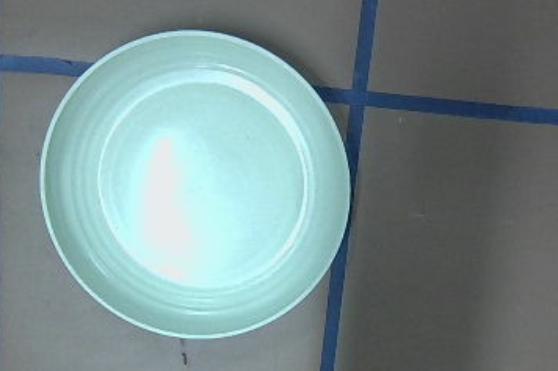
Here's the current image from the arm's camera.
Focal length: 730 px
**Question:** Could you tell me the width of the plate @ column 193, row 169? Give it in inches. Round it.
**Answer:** Roughly 8 in

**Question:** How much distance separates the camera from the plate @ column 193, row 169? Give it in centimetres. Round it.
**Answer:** Roughly 48 cm

